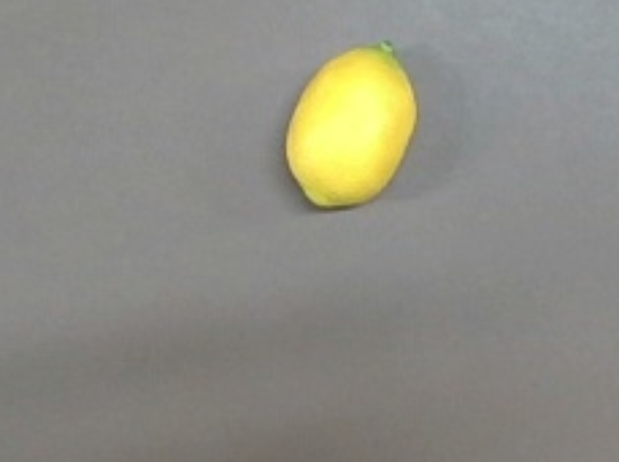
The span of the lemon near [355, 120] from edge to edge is 65 mm.
